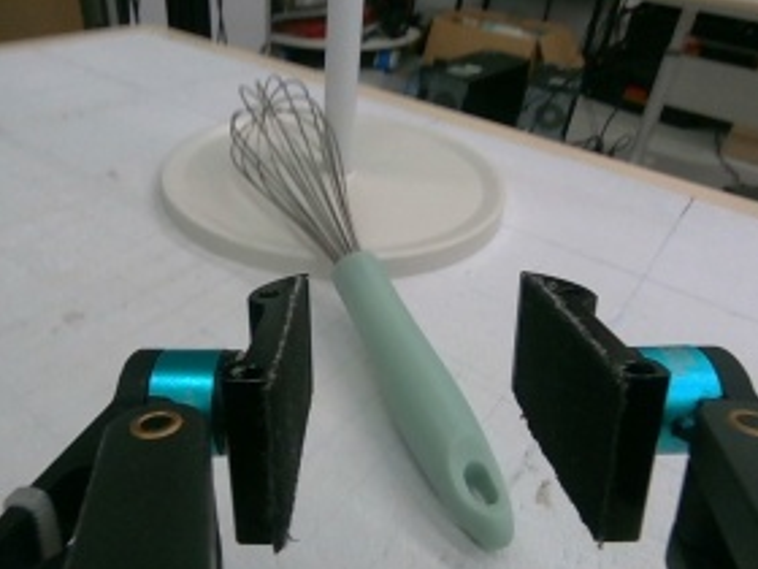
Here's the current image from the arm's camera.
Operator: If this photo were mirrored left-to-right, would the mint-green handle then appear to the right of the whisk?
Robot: no
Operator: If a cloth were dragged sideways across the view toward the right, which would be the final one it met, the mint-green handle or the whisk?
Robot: the mint-green handle
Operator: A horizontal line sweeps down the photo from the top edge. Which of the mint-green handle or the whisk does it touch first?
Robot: the whisk
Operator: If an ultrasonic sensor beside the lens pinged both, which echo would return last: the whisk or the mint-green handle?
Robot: the whisk
